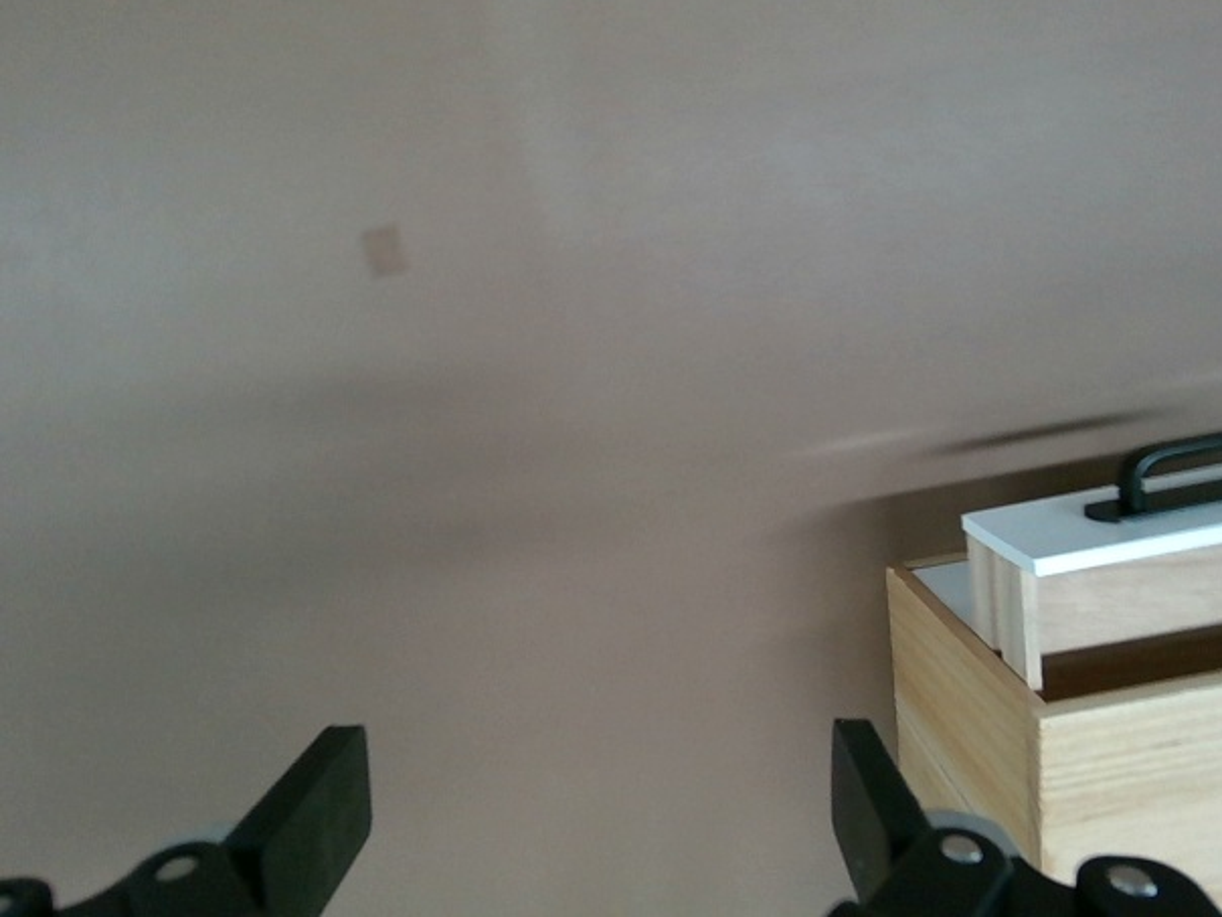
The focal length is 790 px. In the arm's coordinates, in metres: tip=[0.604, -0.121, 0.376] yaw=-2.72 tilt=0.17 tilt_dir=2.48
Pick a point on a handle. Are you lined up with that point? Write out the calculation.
Handle: at (1136, 503)
Where the gripper would land: (591, 399)
Offset right in the image ~ 0.285 m
Offset up in the image ~ -0.036 m
Image right, in the arm's axes = (cos(yaw), sin(yaw)) = (cos(-2.72), sin(-2.72)) = (-0.912, -0.409)
Image up, in the arm's axes = (-sin(yaw), cos(yaw)) = (0.409, -0.912)
Move = offset right * image right + offset up * image up = 0.285 * (-0.912, -0.409) + (-0.036) * (0.409, -0.912) = (-0.275, -0.084) m
Target = tip + move = (0.604, -0.121) + (-0.275, -0.084) = (0.329, -0.205) m
Distance to move = sqrt((-0.275)**2 + (-0.084)**2) = 0.288 m
Lined up (within 0.02 m)? 0.288 >= 0.02, so no
